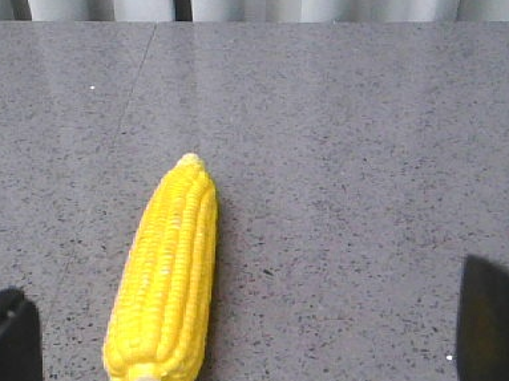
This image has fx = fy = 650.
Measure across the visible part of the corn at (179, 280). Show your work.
Actual size ~ 4.6 cm
Endpoints: (125, 268), (211, 288)
Size in pixels = sqrt((211 - 125)**2 + (288 - 268)**2) = 88 px
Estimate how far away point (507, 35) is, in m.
0.656
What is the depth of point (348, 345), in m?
0.351
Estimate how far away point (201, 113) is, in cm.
54.7
